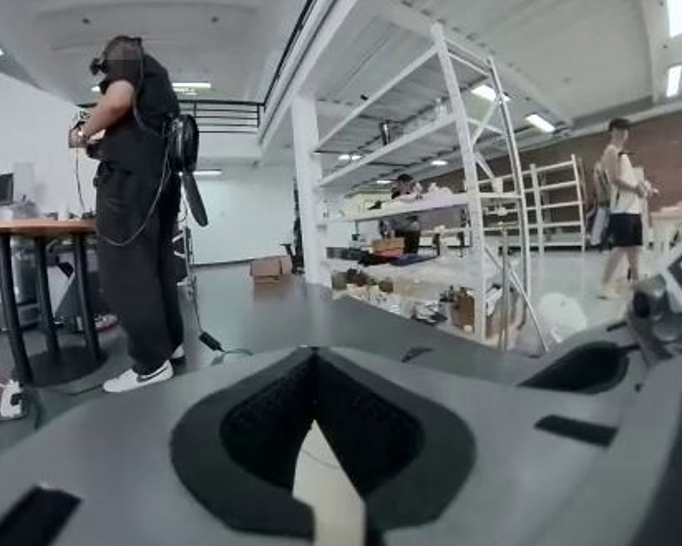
Q: What's the depth to pixel (x=231, y=309), in m? Round it.
A: approximately 2.1 m
Q: Report the depth value at pixel (x=409, y=50). Answer in m. Round it.
A: approximately 2.2 m
Q: Depth to pixel (x=355, y=282), please. Answer in m. Round it.
A: approximately 2.9 m
Q: In three-dimensional space, how far apart are pixel (x=231, y=309) and pixel (x=355, y=282), in m? Round it.
A: approximately 1.4 m
Q: Estimate the distance between the camera and pixel (x=513, y=143). Answer in m. Round it.
A: approximately 1.3 m
Q: For the log: distance between pixel (x=317, y=112) and pixel (x=513, y=143), in m? Round it.
A: approximately 2.8 m
Q: Distance of pixel (x=409, y=50) relative to pixel (x=244, y=208), in m? Round it.
A: approximately 4.6 m
